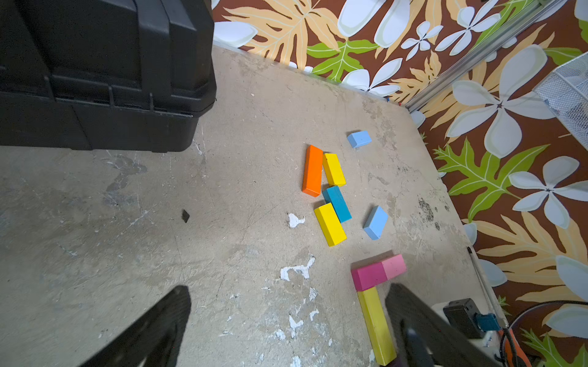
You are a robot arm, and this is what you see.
Prompt: right shift needed to reach the long yellow block at [333, 171]?
Response: Yes

Prompt: Is the long yellow block at [333, 171] still farther away than 200 mm along the line the tool tip is pointing?
Response: Yes

Prompt: Determine whether the pink block at [370, 276] is positioned to the right of the gripper in the frame.
Response: Yes

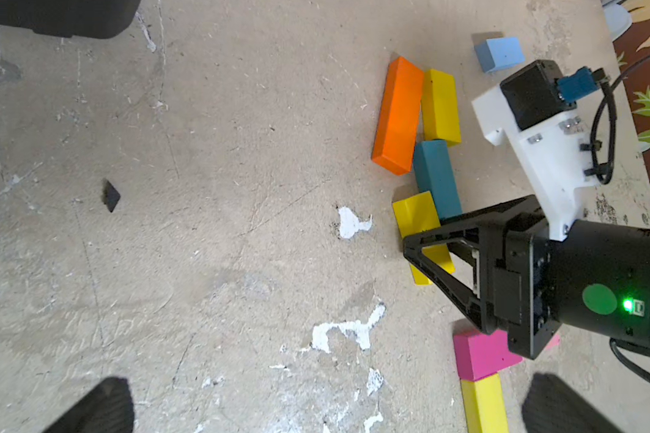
Prompt: right shift needed to reach the orange block at [394, 144]?
Response: Yes

Prompt: Is the pink block at [483, 355] still farther away than 300 mm along the line the tool tip is pointing?
Response: No

Prompt: Determine whether the short yellow block at [439, 93] is positioned to the right of the gripper in the frame.
Response: Yes

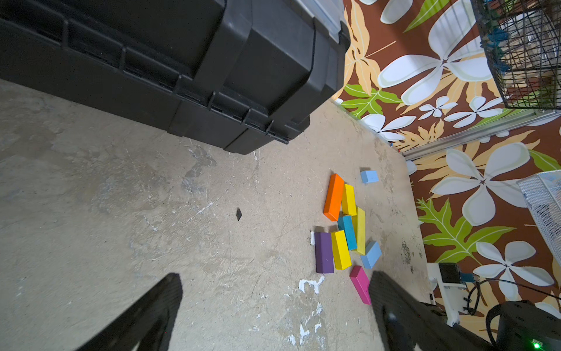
Prompt: right shift needed to reach the purple block at [324, 246]?
Response: Yes

Prompt: Is the long yellow block at [349, 205] still farther away than 600 mm along the line the tool tip is pointing?
Response: No

Prompt: Determine whether the pink block at [359, 278] is positioned to the right of the gripper in the frame.
Response: Yes

